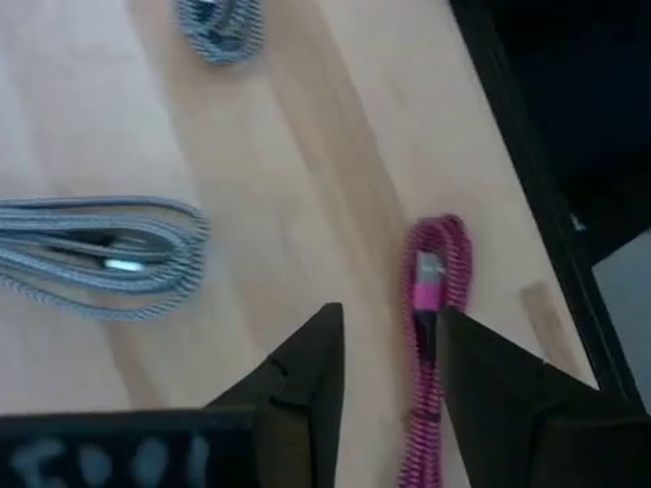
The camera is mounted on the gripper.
Question: The surface at (482, 277) is how far from the camera?
(A) 197 millimetres
(B) 387 millimetres
(C) 760 millimetres
(D) 1491 millimetres
Answer: A

Question: How far apart are the surface at (457, 174) and the surface at (482, 277) in real space, point to point?
(A) 49 millimetres
(B) 17 millimetres
(C) 10 millimetres
(D) 29 millimetres
Answer: A

Question: Given the surface at (457, 174) and the surface at (158, 319), return the one closer to the camera.
(A) the surface at (158, 319)
(B) the surface at (457, 174)
Answer: A

